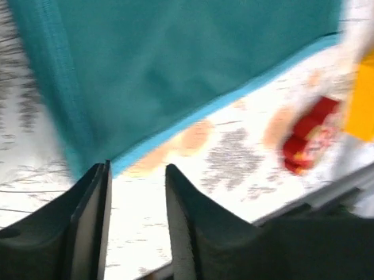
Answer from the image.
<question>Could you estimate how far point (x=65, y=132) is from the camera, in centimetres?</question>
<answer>Depth: 14.9 cm.</answer>
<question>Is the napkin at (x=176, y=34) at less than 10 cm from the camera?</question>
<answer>No</answer>
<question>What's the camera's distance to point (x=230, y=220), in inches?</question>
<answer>It's roughly 3.4 in from the lens.</answer>
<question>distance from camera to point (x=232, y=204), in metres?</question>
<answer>0.311 m.</answer>
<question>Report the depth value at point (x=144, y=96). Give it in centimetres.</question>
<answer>That's 17.2 cm.</answer>
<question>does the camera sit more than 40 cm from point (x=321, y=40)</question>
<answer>No</answer>
